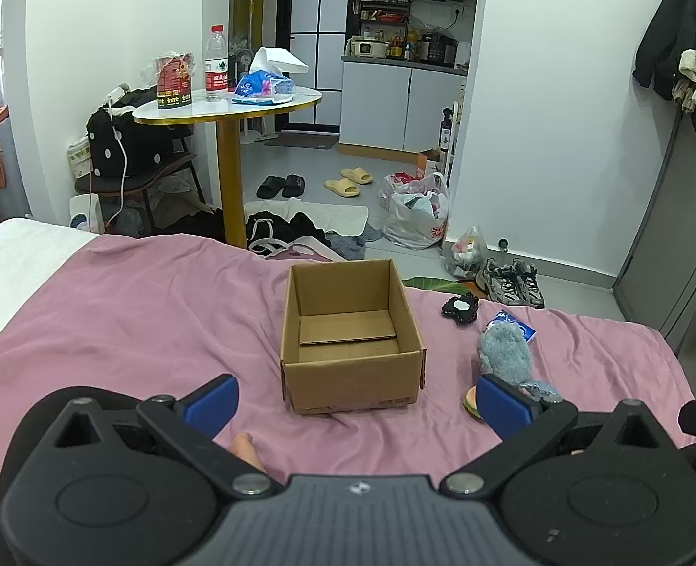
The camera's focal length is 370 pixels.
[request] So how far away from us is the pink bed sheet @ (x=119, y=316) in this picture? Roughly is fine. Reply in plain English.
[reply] Approximately 537 mm.
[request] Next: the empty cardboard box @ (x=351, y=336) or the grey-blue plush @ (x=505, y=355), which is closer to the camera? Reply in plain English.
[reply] Closer: the grey-blue plush
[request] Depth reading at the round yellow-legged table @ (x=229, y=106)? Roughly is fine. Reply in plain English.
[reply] Its depth is about 797 mm.
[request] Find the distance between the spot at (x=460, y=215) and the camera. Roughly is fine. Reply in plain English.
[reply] Close to 1500 mm.
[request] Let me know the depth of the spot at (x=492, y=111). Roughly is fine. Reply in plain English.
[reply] The depth is 1208 mm.
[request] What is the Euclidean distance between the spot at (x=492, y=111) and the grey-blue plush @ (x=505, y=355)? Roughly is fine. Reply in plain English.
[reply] I get 1139 mm.
